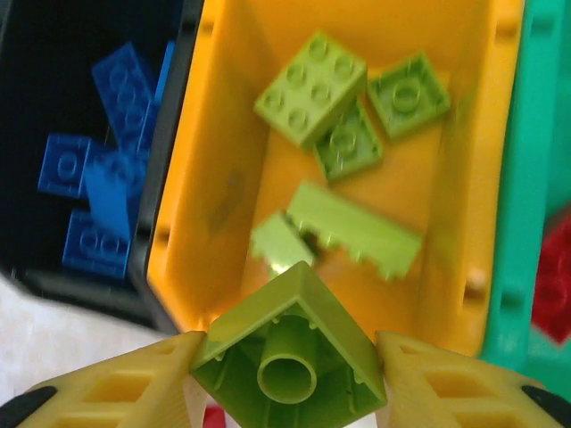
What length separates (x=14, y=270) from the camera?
0.199m

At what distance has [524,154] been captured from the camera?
109 mm

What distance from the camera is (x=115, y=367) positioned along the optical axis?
7.1 cm

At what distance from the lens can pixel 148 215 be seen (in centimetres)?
14.3

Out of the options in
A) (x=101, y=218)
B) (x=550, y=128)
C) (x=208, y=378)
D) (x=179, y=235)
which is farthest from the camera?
(x=101, y=218)

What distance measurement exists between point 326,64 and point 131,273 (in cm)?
12.8

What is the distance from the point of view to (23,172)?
0.196 metres

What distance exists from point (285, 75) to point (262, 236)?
0.079m

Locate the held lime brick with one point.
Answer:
(290, 358)

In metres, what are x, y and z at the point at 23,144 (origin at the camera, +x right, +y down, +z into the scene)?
(-0.146, -0.041, 0.194)

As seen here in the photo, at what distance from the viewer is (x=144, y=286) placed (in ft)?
0.485

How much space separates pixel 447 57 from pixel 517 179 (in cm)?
9.4

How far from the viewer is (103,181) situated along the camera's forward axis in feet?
0.603

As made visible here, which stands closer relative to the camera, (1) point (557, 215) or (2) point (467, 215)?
(2) point (467, 215)

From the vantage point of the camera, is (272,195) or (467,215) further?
(272,195)

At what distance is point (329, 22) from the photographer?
165mm

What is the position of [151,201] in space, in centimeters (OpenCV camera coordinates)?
(-5.5, -0.6, 14.3)

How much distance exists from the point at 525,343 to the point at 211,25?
16.1 centimetres
